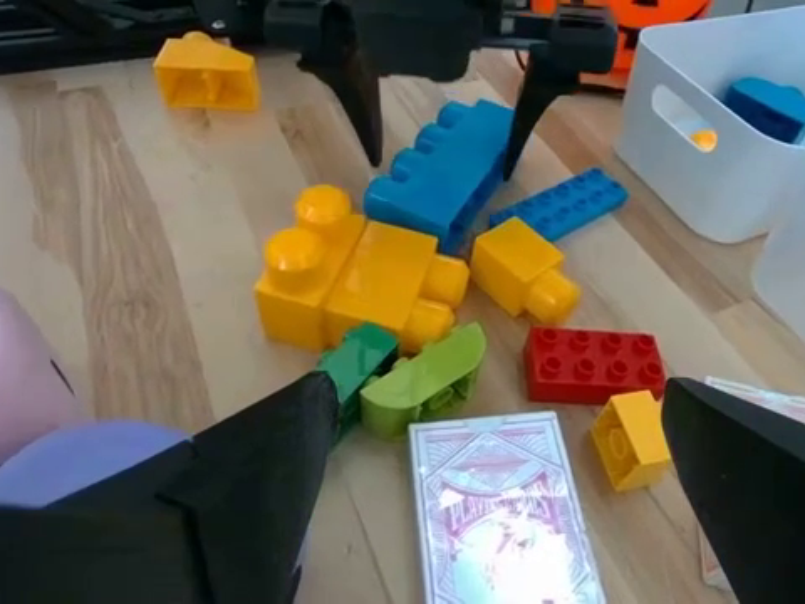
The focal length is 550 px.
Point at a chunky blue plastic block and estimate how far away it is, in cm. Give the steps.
Position in the image: (446, 166)
Edge pixels: (412, 146), (492, 193)
Apparent span = √((492 - 412)² + (193 - 146)²) = 93 px
True span ≈ 5.8 cm
Depth = focal length × true span / apparent span = 550 × 5.8 / 93 = 34.3 cm
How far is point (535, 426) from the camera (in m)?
0.237
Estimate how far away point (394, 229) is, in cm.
28.7
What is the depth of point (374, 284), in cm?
26.2
